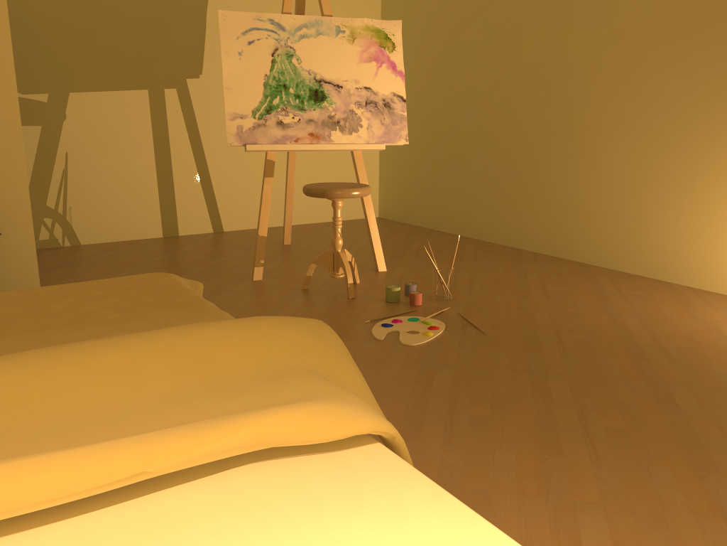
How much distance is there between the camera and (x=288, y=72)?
3.48 metres

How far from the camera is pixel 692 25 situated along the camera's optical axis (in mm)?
3259

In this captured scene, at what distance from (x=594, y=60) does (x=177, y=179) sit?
9.89 feet

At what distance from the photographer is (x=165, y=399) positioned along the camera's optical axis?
1.03m

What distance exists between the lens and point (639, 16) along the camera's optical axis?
3.49 meters

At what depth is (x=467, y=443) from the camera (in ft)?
5.74

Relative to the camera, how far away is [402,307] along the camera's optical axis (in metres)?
3.02

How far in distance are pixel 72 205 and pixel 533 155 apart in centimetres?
319

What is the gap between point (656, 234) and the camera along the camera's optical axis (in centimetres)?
357

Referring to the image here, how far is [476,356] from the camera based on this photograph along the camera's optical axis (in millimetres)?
2400

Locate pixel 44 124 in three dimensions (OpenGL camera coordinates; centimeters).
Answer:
(-213, 99, -420)

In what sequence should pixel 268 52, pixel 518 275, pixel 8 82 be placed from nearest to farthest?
1. pixel 8 82
2. pixel 268 52
3. pixel 518 275

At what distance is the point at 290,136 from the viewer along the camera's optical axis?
3484mm

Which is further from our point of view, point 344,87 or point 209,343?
point 344,87

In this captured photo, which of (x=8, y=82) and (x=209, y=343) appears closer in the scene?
(x=209, y=343)

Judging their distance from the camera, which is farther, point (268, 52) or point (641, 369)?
point (268, 52)

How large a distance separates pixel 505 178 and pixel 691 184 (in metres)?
1.36

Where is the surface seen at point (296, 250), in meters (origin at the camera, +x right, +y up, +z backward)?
(-0.46, 0.15, -4.33)

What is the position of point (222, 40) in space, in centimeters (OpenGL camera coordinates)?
(-75, 124, -336)

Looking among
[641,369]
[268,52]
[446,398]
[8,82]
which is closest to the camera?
[446,398]

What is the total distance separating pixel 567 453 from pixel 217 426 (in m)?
1.16

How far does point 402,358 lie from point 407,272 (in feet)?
4.56

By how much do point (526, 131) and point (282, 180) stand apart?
204 centimetres
